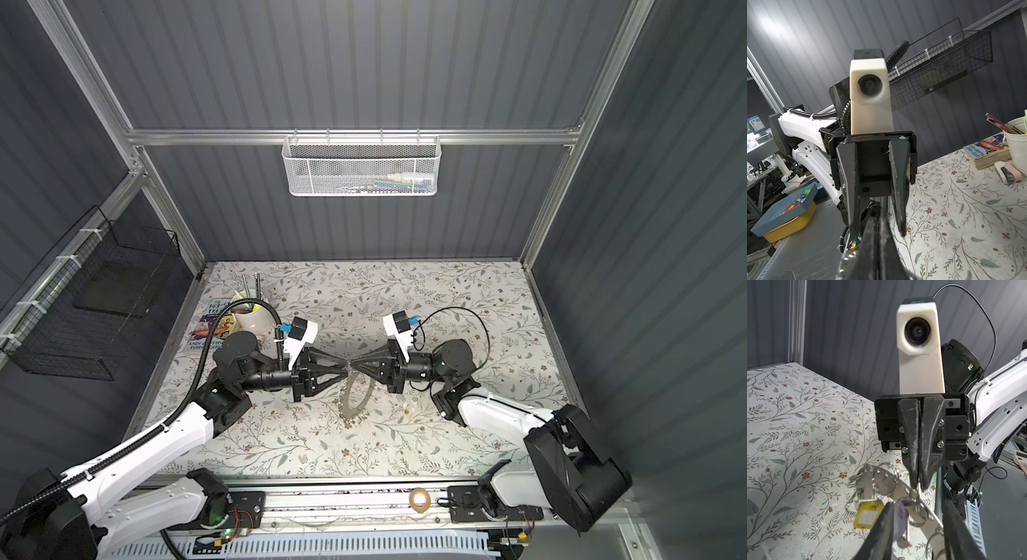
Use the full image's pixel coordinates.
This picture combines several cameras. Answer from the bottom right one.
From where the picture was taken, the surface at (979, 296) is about 49cm away.
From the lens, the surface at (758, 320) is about 62cm away.
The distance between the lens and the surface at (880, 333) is 65cm.
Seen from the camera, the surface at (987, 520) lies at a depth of 41cm.
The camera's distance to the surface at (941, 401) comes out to 14cm.
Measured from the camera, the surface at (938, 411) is 14cm away.
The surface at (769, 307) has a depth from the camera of 63cm.
